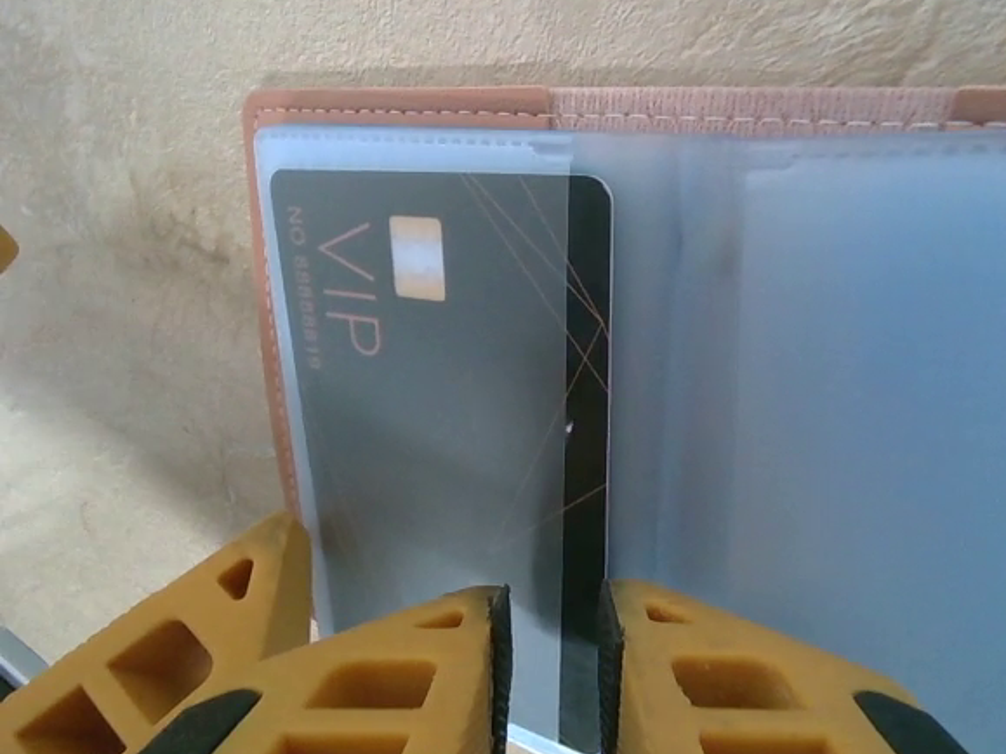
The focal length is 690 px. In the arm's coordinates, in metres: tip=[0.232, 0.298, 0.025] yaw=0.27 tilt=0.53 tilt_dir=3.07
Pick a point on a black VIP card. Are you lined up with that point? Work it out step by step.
Black VIP card: at (435, 388)
Where the gripper would land: (574, 593)
Offset right in the picture ~ -0.021 m
Offset up in the picture ~ 0.028 m
Picture right, in the arm's axes = (cos(yaw), sin(yaw)) = (cos(0.27), sin(0.27)) = (0.964, 0.267)
Picture up, in the arm's axes = (-sin(yaw), cos(yaw)) = (-0.267, 0.964)
Move = offset right * picture right + offset up * picture up = -0.021 * (0.964, 0.267) + 0.028 * (-0.267, 0.964) = (-0.028, 0.021) m
New position = tip + move = (0.232, 0.298) + (-0.028, 0.021) = (0.204, 0.319) m
Distance to move = sqrt((-0.028)**2 + 0.021**2) = 0.035 m
Lined up (within 0.02 m)? 0.035 >= 0.02, so no
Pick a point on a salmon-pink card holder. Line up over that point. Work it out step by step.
Salmon-pink card holder: at (417, 106)
Where the gripper would land: (574, 593)
Offset right in the picture ~ -0.029 m
Offset up in the picture ~ 0.066 m
Picture right, in the arm's axes = (cos(yaw), sin(yaw)) = (cos(0.27), sin(0.27)) = (0.964, 0.267)
Picture up, in the arm's axes = (-sin(yaw), cos(yaw)) = (-0.267, 0.964)
Move = offset right * picture right + offset up * picture up = -0.029 * (0.964, 0.267) + 0.066 * (-0.267, 0.964) = (-0.046, 0.056) m
New position = tip + move = (0.232, 0.298) + (-0.046, 0.056) = (0.186, 0.354) m
Distance to move = sqrt((-0.046)**2 + 0.056**2) = 0.072 m
Lined up before moving (within 0.02 m)? 0.072 >= 0.02, so no
